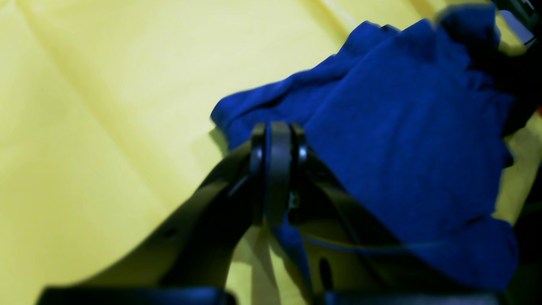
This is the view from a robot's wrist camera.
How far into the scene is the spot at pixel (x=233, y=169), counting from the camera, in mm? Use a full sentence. The depth of the spot at pixel (x=233, y=169) is 89 millimetres.
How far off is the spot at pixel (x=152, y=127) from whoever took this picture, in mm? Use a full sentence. The depth of the spot at pixel (x=152, y=127) is 160 millimetres.
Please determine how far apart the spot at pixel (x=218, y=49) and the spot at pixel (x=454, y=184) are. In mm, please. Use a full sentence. A string stretched from the spot at pixel (x=218, y=49) to the spot at pixel (x=454, y=184) would measure 235 millimetres.
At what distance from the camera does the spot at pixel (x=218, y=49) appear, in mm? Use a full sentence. Looking through the camera, the spot at pixel (x=218, y=49) is about 197 millimetres away.
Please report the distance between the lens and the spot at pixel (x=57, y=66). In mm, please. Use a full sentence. From the viewpoint of this photo, the spot at pixel (x=57, y=66) is 156 millimetres away.
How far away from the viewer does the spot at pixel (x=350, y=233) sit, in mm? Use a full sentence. In this image, the depth of the spot at pixel (x=350, y=233) is roughly 61 millimetres.
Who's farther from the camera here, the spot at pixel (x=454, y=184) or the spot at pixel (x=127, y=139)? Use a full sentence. Of the spot at pixel (x=454, y=184) and the spot at pixel (x=127, y=139), the one sitting further away is the spot at pixel (x=454, y=184).
